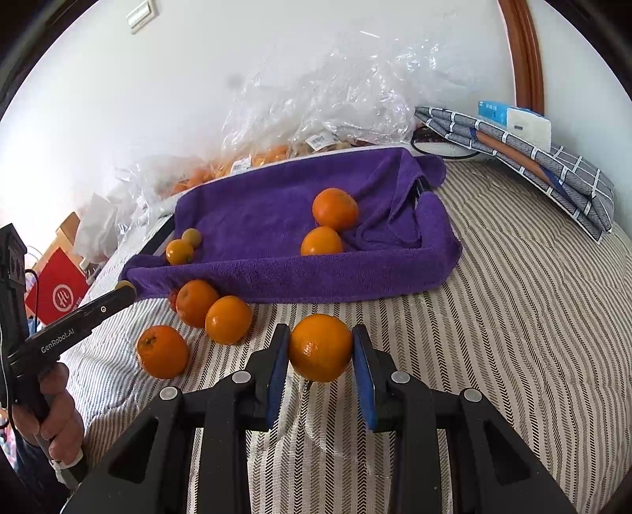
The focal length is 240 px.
pixel [162, 134] depth (from camera) (mm): 443
pixel [457, 318] depth value (mm): 136
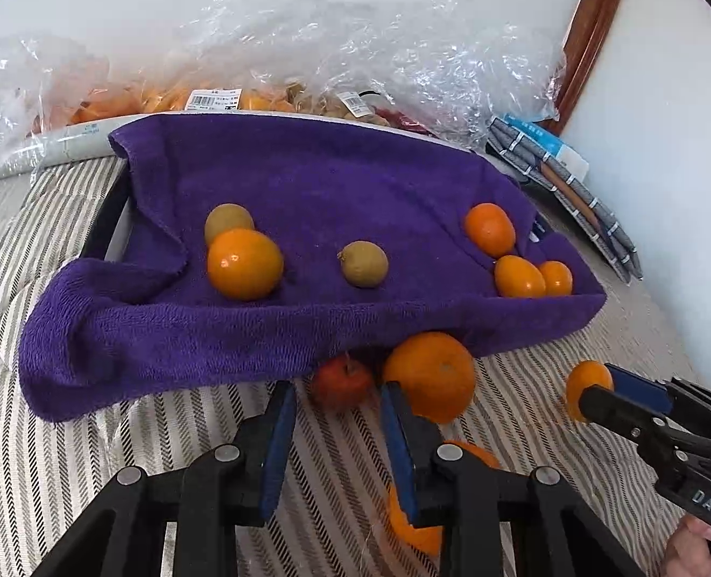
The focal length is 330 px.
pixel [481, 419] depth (from camera) (mm): 146
pixel [543, 210] depth value (mm): 395
